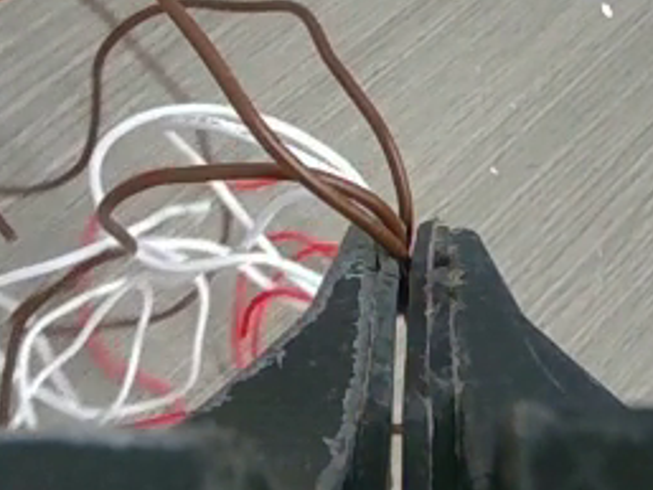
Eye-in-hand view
<question>In this image, which is closer: the spot at (651, 189) or the spot at (166, 102)?</question>
<answer>That's the spot at (166, 102).</answer>
<question>In this image, which is closer: the spot at (356, 374) or the spot at (628, 196)?</question>
<answer>That's the spot at (356, 374).</answer>
<question>What is the depth value of the spot at (651, 323)?</question>
<answer>It's 39.4 cm away.</answer>
<question>Looking at this photo, what's the depth of the spot at (199, 107)?</question>
<answer>34.4 cm.</answer>
<question>Find the depth of the spot at (527, 295).</question>
<answer>That's 37.9 cm.</answer>
<question>How far does the spot at (628, 196) sit from the spot at (199, 107)?</question>
<answer>Approximately 16.1 cm.</answer>
